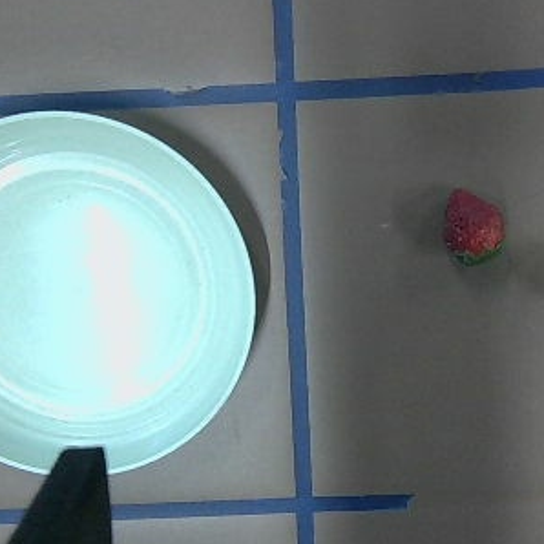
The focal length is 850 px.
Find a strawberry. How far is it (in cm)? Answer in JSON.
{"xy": [475, 227], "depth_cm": 43.2}
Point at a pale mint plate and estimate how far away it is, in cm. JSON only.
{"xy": [64, 291], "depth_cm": 46.3}
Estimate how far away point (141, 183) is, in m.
0.45
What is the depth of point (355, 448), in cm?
48.9
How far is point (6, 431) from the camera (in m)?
0.47
